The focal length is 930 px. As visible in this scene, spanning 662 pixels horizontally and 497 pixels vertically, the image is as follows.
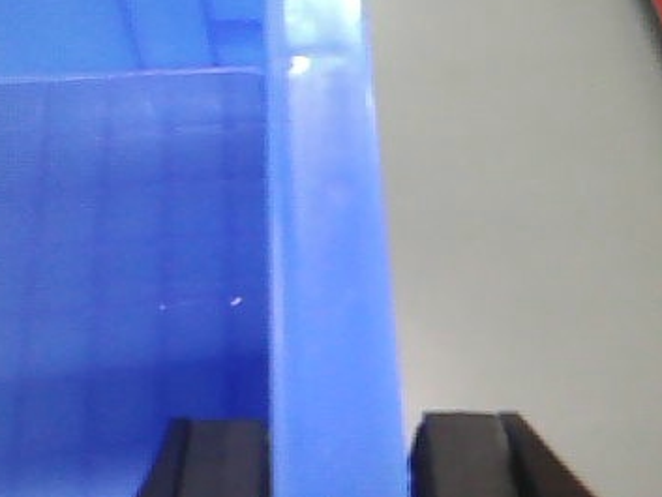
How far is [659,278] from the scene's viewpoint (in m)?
1.396

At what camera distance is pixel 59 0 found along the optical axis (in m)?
0.280

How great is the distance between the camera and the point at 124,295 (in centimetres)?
28.9

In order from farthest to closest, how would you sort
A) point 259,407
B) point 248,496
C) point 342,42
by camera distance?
point 259,407, point 342,42, point 248,496

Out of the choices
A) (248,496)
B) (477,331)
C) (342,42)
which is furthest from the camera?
(477,331)

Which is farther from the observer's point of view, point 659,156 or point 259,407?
point 659,156

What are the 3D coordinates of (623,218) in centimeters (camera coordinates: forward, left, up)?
(145.4, -45.8, 4.7)

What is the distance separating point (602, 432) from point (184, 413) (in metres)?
1.124

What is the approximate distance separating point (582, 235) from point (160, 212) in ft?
4.021

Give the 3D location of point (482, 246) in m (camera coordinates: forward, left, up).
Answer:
(1.468, -0.241, 0.002)

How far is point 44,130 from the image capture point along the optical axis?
303 millimetres

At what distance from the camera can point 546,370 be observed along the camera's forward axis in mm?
1349

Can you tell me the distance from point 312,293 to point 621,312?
1337 millimetres

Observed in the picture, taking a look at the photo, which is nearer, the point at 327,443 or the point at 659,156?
the point at 327,443

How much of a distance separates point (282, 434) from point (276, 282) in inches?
0.72

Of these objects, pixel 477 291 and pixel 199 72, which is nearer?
pixel 199 72

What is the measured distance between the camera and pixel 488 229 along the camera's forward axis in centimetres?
147.8

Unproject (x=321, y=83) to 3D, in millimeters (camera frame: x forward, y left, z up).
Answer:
(122, 1, 22)

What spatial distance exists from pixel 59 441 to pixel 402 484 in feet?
0.613

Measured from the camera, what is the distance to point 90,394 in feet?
0.905

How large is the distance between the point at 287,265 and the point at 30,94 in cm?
22.3

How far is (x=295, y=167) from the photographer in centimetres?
11.7

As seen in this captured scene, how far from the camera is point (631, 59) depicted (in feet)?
5.419
